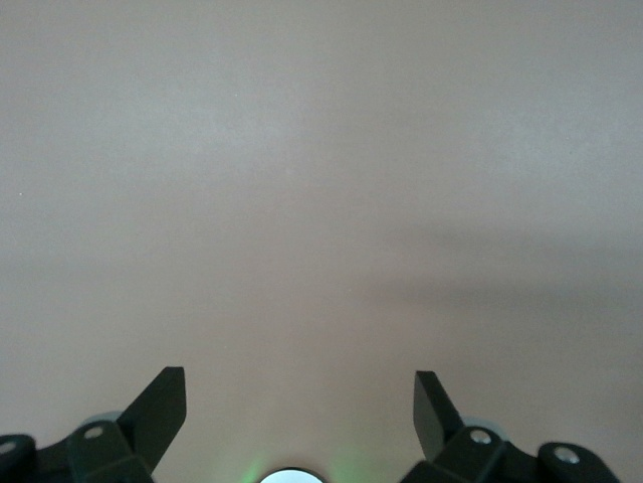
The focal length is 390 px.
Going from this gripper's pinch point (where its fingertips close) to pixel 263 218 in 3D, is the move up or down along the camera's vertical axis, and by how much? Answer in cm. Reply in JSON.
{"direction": "up", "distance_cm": 10.5}

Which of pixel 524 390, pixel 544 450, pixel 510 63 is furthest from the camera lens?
pixel 524 390

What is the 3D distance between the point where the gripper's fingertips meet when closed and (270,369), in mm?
525

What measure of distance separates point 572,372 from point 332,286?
0.426 meters

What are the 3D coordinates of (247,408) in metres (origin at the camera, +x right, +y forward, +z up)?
(-0.134, 0.677, -0.283)

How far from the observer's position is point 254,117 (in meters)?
0.586

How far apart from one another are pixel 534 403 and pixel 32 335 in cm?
86.7

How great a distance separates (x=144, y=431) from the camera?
118 mm

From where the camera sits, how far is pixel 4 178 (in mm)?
617

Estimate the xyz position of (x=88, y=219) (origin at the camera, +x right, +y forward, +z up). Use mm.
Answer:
(-381, 624, 42)

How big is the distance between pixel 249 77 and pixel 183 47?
10.7 centimetres

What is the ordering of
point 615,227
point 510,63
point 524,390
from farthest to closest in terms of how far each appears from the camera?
point 524,390 > point 615,227 > point 510,63

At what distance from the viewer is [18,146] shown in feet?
1.991

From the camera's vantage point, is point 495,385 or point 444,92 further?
point 495,385

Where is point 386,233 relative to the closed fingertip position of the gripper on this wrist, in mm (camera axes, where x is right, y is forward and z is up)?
(107, 447, 81)

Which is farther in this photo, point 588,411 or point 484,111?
point 588,411

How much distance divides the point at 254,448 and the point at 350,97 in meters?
0.615

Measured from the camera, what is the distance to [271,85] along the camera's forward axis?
0.577 meters

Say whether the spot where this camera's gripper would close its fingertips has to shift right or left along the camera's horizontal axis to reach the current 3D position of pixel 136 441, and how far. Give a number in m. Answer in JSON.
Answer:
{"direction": "left", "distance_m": 0.046}

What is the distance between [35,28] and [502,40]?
0.685 metres

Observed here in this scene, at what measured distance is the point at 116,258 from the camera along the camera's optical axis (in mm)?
635

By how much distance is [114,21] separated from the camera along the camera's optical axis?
0.568m

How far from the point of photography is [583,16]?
0.544 m

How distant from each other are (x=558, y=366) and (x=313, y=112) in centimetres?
57.1

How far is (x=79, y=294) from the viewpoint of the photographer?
648 millimetres

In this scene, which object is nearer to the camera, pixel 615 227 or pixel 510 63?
pixel 510 63

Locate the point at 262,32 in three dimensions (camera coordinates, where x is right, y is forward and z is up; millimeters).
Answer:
(-90, 564, 310)
